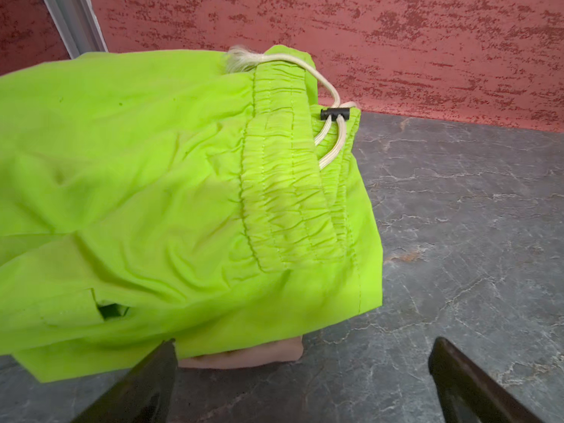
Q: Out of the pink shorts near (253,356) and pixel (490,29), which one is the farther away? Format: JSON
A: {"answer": "pixel (490,29)"}
